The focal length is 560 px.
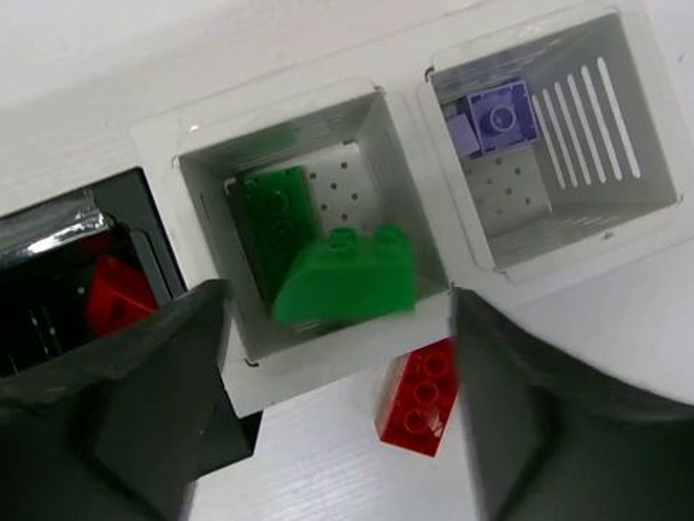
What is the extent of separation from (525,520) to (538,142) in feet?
0.809

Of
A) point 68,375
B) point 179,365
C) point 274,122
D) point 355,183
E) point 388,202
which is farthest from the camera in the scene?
point 355,183

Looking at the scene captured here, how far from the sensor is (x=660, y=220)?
0.654 feet

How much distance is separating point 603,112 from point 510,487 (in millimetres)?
185

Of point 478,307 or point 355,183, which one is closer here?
point 478,307

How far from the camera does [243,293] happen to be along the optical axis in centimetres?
22.0

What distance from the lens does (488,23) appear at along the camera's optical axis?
0.191 metres

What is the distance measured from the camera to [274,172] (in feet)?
0.925

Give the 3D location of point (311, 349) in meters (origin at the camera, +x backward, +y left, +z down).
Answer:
(-0.194, 0.012, 0.031)

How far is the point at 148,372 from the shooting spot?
0.317 feet

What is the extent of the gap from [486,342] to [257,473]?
258mm

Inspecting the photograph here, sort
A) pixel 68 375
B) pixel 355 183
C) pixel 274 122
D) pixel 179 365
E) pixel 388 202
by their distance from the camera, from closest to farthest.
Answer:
1. pixel 68 375
2. pixel 179 365
3. pixel 274 122
4. pixel 388 202
5. pixel 355 183

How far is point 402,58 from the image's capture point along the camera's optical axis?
190mm

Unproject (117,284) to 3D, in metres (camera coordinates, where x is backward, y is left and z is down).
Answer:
(-0.262, 0.107, 0.011)

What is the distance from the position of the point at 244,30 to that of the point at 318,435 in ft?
0.773

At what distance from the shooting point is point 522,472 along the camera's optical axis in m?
0.083

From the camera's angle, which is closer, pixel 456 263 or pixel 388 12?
pixel 456 263

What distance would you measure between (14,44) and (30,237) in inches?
7.06

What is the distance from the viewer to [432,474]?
0.335 m

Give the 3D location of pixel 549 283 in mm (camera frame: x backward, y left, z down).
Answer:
(-198, -72, 8)

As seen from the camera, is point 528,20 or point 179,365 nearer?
point 179,365

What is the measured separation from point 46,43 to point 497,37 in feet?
0.818

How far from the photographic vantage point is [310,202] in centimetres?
29.5
